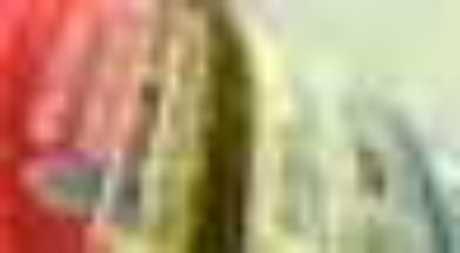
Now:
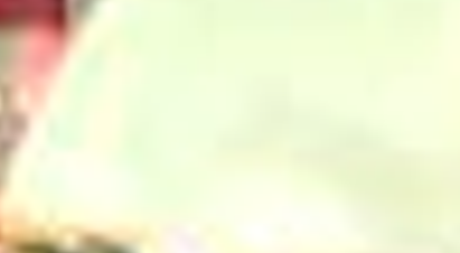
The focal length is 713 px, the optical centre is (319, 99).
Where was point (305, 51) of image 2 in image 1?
[358, 40]
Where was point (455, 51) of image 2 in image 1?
[453, 6]
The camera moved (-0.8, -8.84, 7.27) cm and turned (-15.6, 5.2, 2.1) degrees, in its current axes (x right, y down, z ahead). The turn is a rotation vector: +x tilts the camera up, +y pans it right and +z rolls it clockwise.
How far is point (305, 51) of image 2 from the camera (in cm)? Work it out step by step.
In image 1: (358, 40)
Lens distortion: small
Corrected for the turn = (358, 40) rotated by (15.6, -5.2, -2.1) degrees = (287, -165)
Shift in y = -165 - 51 = -216 px
Pixels from centre = -165 - 99 = -264 px
Depth = (focal length * move down - pixels from centre * move ahead) / shift = (713 * (-8.84) - (-264) * 7.27) / (-216) = (-6302.92 - (-1919.28)) / (-216) = -4383.64 / (-216) = 20.3 cm
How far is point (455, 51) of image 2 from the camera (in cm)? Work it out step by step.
In image 1: (453, 6)
Lens distortion: small
Corrected for the turn = (453, 6) rotated by (15.6, -5.2, -2.1) degrees = (387, -206)
Shift in y = -206 - 51 = -257 px
Pixels from centre = -206 - 99 = -305 px
Depth = (focal length * move down - pixels from centre * move ahead) / shift = (713 * (-8.84) - (-305) * 7.27) / (-257) = (-6302.92 - (-2217.35)) / (-257) = -4085.57 / (-257) = 15.9 cm
